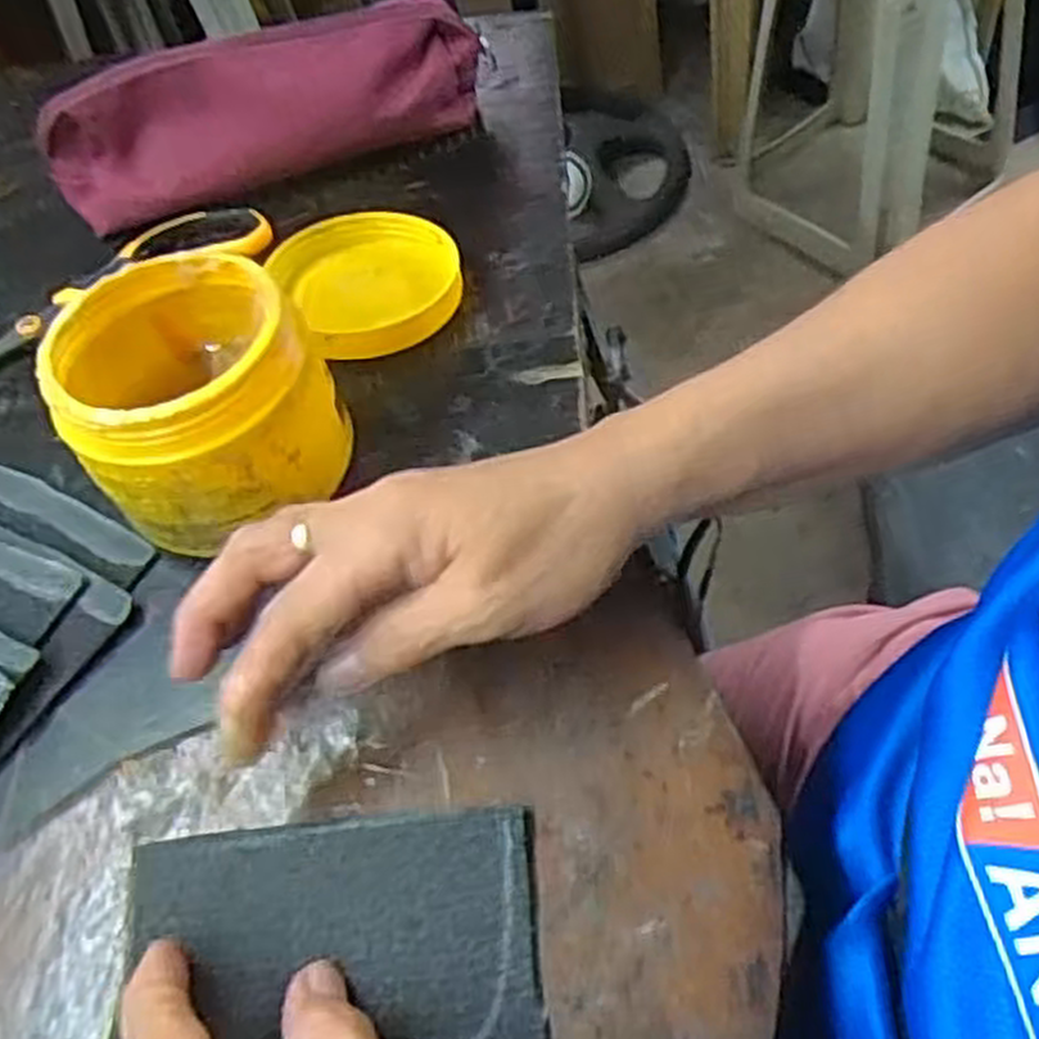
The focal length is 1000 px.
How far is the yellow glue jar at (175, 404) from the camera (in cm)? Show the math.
Opposite edges: (129, 265), (256, 520)
True size ≈ 11.2 cm
Size in pixels = √((256 − 129)² + (520 − 265)²) = 285 px
Distance from the camera = focal length × true size ÷ size in pixels = 1000 × 11.2 ÷ 285 = 39.3 cm
